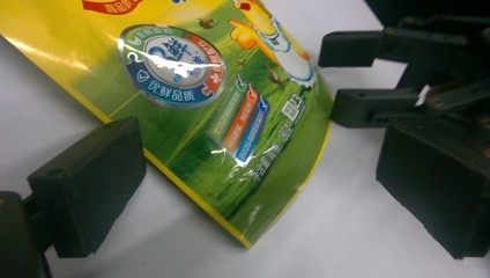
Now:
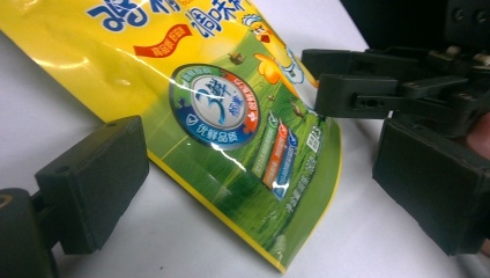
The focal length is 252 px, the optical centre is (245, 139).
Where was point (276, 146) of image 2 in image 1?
moved
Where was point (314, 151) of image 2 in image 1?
moved
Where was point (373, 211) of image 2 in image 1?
[357, 134]
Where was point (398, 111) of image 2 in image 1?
moved
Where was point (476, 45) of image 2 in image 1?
out of view
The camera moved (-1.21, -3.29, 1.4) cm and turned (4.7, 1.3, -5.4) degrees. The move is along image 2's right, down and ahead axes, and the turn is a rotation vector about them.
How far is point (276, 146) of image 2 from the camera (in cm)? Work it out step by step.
Same point in image 1: it moved, so can't triangulate
Depth by eye ~ 11.7 cm
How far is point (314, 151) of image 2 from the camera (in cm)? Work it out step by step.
Same point in image 1: it moved, so can't triangulate
Depth by eye ~ 13.5 cm
